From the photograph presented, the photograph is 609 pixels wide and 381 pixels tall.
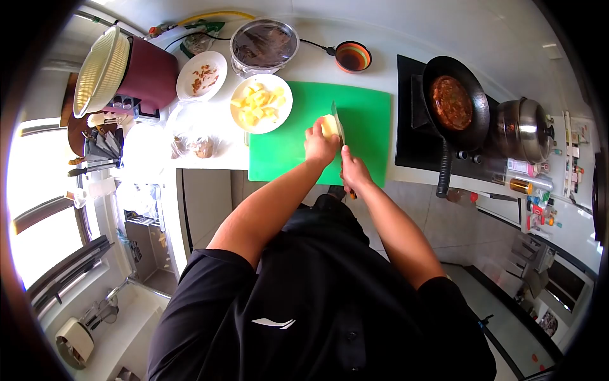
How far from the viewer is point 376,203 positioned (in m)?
0.435

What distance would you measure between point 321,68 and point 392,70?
26.9 cm

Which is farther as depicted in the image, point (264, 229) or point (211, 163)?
point (211, 163)

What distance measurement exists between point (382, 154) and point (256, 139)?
41.4cm

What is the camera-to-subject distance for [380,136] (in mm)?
581

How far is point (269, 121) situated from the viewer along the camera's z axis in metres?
0.567

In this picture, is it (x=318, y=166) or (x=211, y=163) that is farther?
(x=211, y=163)

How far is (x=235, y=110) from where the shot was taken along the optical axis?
553 millimetres

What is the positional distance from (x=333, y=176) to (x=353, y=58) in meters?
0.429

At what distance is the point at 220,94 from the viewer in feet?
1.904

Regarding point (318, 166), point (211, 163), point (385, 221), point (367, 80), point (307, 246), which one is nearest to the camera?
point (307, 246)

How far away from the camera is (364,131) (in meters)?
0.569

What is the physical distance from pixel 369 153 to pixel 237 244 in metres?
0.466

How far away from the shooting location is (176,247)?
697 mm

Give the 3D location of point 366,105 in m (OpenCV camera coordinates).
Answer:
(0.179, -0.295, 0.566)

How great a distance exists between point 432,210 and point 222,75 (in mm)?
1719

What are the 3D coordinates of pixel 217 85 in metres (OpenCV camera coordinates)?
(-0.320, -0.384, 0.533)

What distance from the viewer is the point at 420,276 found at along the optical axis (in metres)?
0.310

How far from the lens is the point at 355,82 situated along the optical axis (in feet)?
1.819

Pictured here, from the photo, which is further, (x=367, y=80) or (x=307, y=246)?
(x=367, y=80)

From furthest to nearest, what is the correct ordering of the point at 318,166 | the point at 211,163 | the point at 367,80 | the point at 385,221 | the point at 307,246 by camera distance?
the point at 211,163 → the point at 367,80 → the point at 318,166 → the point at 385,221 → the point at 307,246

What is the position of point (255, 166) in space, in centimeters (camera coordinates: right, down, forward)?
(-18.2, -10.0, 61.5)

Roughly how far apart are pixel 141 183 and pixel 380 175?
97.1 cm
